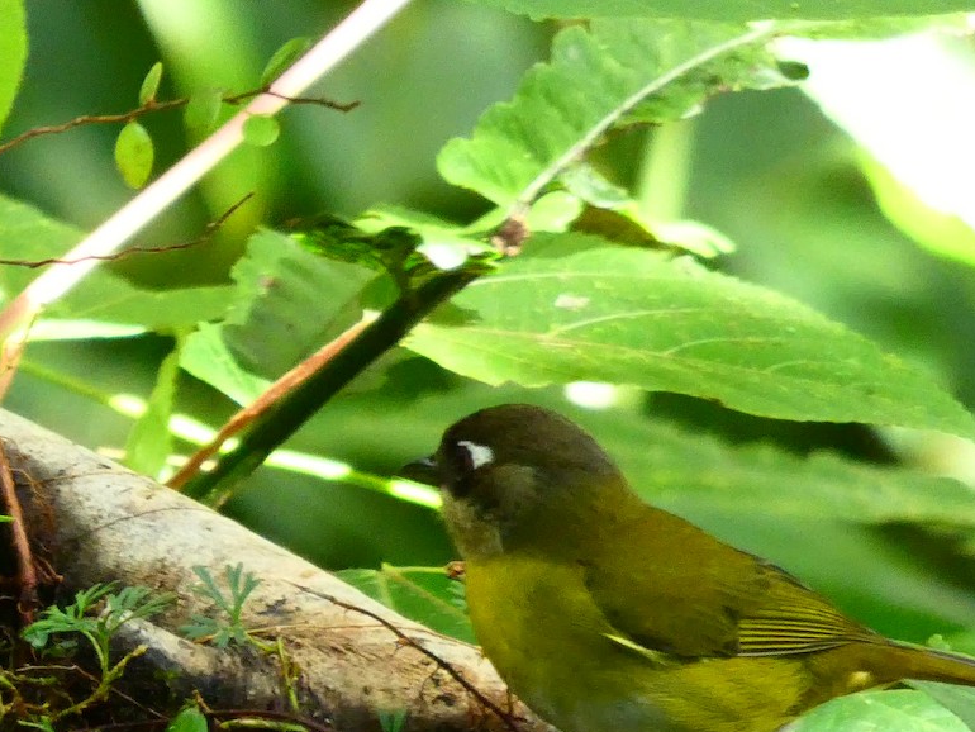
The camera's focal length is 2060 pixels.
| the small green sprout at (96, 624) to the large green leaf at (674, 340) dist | 0.137 m |
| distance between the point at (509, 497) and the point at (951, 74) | 0.197 m |
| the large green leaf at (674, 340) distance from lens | 0.385 m |
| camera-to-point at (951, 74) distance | 0.502 m |
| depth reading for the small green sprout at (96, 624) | 0.304 m |
